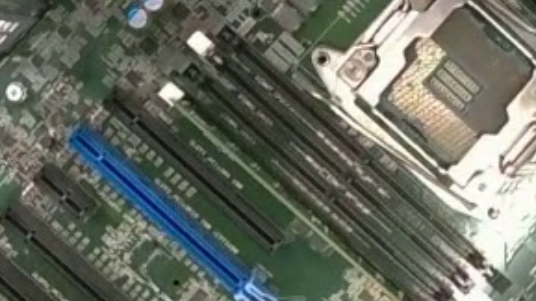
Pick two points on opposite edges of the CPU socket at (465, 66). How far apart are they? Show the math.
Actual size: about 7.6 cm
Edges: (397, 155), (511, 8)
Size in pixels = sqrt((511 - 397)^2 + (155 - 8)^2) = 186 px
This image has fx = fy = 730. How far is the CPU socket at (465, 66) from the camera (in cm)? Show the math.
Distance = focal length * actual size / size in pixels = 730 * 7.6 / 186 = 29.8 cm
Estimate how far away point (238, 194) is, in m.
0.298
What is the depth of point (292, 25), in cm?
29.7
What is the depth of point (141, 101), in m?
0.299
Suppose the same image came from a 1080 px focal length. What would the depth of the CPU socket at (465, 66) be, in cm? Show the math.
Distance = focal length * actual size / size in pixels = 1080 * 7.6 / 186 = 44.1 cm
